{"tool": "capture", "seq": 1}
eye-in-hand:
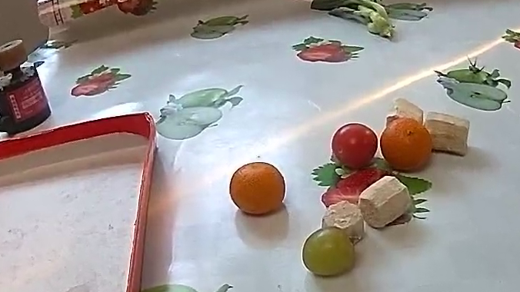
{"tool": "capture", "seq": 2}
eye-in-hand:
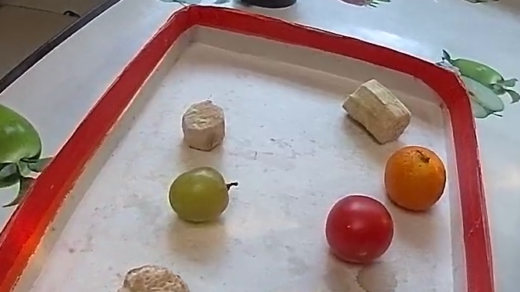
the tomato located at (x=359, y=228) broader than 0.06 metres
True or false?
False
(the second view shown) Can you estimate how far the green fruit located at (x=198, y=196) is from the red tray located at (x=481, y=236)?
About 0.139 metres, straight-line.
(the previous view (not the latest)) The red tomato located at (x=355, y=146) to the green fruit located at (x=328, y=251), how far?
I'd say 0.103 metres.
